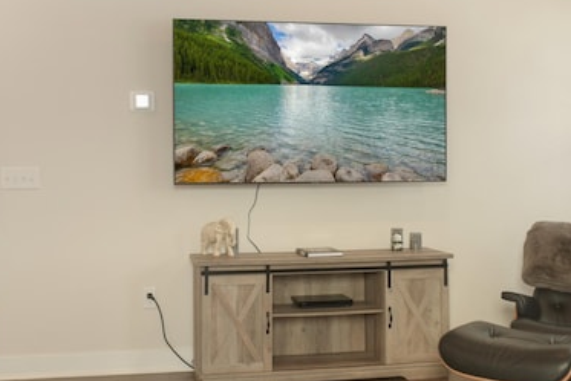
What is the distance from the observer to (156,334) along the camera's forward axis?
14.0 ft

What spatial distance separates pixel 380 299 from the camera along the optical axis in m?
4.15

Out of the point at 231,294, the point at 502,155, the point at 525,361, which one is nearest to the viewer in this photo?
the point at 525,361

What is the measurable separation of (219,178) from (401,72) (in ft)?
4.22

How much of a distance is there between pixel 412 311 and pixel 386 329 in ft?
0.63

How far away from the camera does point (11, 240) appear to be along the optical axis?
4096 millimetres

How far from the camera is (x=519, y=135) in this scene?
4.77 m

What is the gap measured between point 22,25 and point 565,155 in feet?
11.6

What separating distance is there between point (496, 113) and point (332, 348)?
1847mm

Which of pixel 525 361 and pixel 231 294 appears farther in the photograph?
pixel 231 294

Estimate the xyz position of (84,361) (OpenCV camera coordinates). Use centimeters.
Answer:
(-119, 102, 419)

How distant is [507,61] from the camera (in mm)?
4747

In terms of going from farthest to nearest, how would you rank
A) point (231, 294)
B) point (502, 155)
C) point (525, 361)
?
point (502, 155) → point (231, 294) → point (525, 361)

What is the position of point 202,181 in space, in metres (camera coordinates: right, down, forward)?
(-0.48, -0.05, 4.16)

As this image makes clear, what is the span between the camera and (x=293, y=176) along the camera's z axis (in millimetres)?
4286

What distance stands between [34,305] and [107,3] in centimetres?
182

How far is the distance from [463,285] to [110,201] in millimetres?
2308

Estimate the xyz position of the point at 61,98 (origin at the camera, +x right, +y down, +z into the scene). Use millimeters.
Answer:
(-1303, -535, 4135)

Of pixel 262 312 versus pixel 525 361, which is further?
pixel 262 312

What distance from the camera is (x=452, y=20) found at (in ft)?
15.3

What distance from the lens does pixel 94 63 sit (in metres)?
4.17

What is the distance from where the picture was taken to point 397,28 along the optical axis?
4.39 meters
